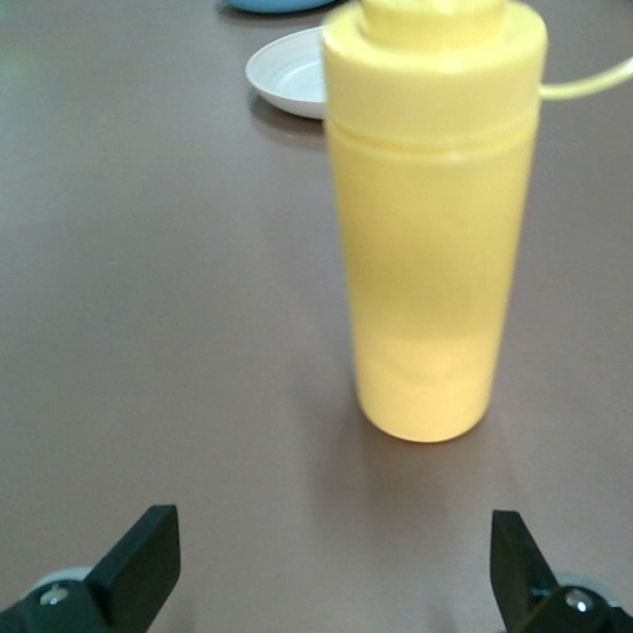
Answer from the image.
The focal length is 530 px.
How far do I shift left or right to line up with the bottle seen at (431, 74)?
Answer: 24 millimetres right
the depth at the bottle seen at (431, 74)?
Answer: 123 millimetres
